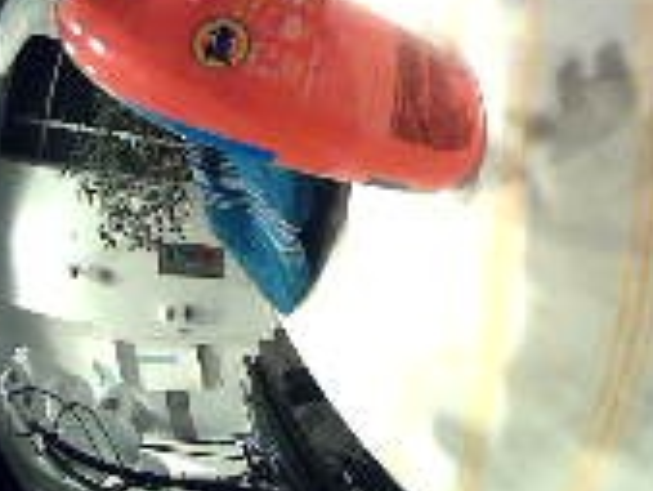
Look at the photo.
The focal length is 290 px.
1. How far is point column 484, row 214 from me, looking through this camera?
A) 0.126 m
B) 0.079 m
A)
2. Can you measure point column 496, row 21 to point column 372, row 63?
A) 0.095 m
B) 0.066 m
A)
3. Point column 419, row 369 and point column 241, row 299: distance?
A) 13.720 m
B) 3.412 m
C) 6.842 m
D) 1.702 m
B)
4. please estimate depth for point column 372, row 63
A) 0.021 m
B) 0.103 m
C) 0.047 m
B)
